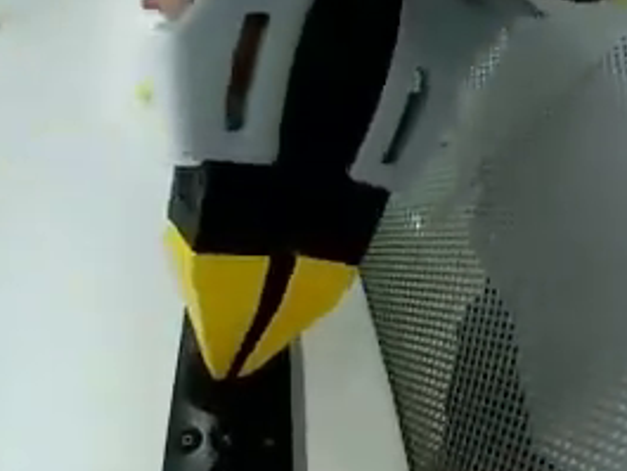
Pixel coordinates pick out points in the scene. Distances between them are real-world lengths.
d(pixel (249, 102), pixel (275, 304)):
5.7 centimetres
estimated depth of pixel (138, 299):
19.1 centimetres
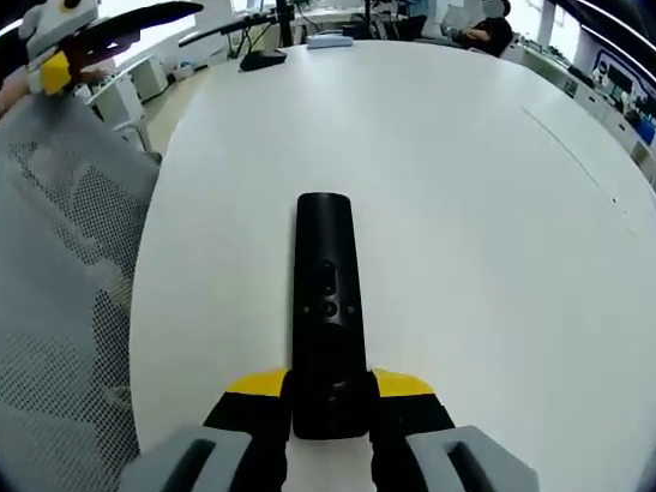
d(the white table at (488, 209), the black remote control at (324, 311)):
16.0 centimetres
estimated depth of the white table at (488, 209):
18.0 centimetres
